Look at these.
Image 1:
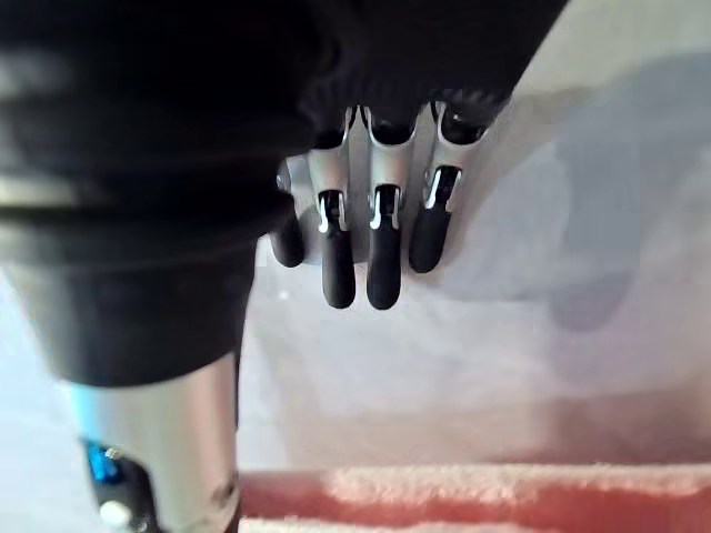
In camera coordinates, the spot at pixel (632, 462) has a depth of 0.153 meters.
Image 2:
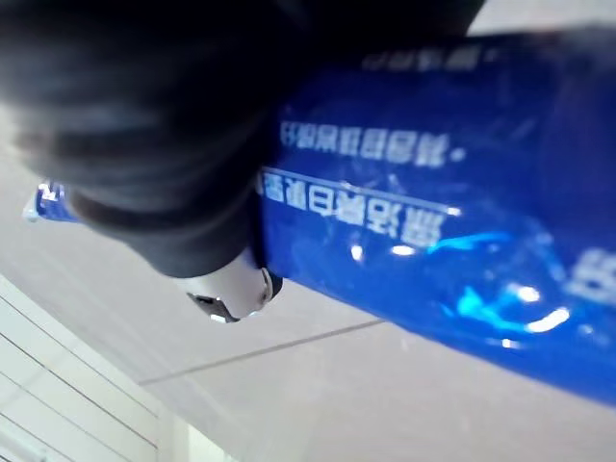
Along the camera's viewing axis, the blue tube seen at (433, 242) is 0.053 meters out.
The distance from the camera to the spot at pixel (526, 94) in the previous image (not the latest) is 0.116 meters.
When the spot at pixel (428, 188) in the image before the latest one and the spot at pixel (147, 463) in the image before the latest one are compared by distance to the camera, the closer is the spot at pixel (147, 463) in the image before the latest one.
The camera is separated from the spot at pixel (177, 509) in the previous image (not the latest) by 0.067 meters.
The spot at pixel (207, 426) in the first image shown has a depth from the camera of 0.065 meters.
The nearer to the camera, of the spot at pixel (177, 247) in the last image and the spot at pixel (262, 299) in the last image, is the spot at pixel (177, 247) in the last image.
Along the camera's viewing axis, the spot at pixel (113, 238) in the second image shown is 0.068 meters out.
